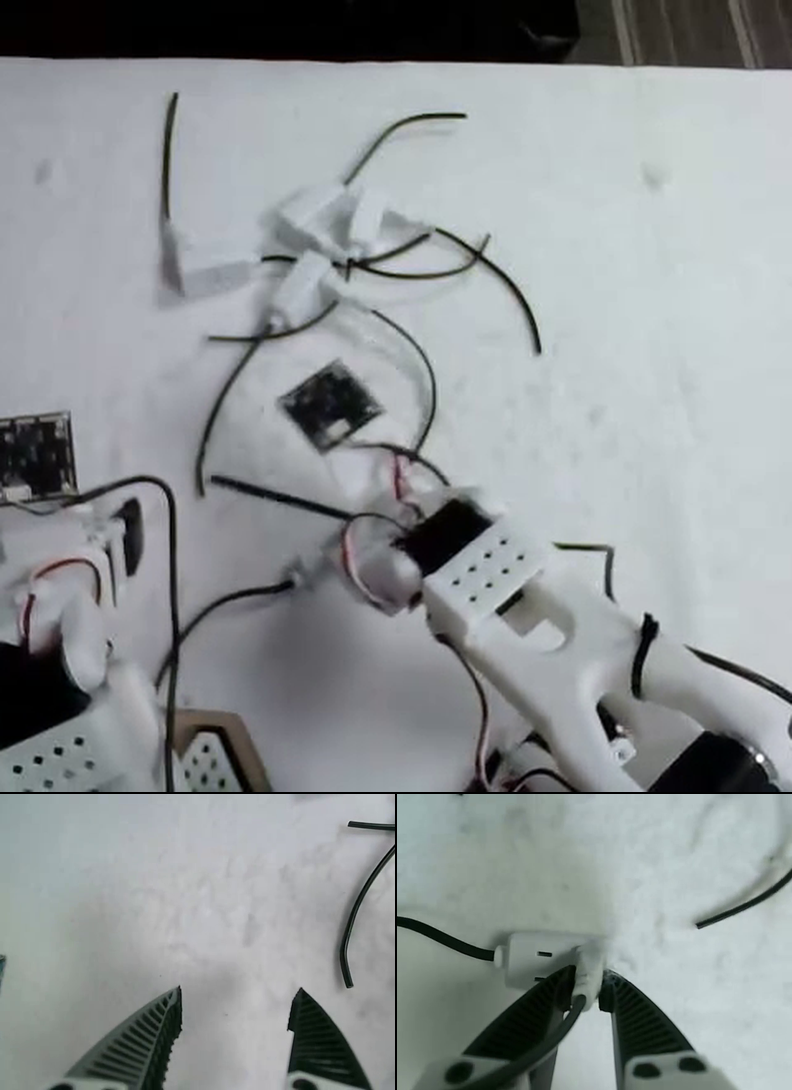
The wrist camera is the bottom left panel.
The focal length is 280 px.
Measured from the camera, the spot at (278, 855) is 0.171 m away.
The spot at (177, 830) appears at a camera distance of 0.187 m.
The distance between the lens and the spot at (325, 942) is 0.155 m.
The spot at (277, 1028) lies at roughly 0.147 m from the camera.
